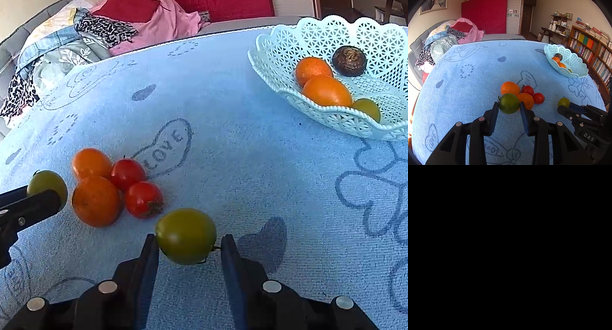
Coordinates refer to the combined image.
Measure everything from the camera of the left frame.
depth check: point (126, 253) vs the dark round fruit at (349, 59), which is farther The dark round fruit at (349, 59) is deeper.
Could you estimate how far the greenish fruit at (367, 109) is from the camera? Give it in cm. 15.3 cm.
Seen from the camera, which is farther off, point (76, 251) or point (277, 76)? Point (277, 76) is farther.
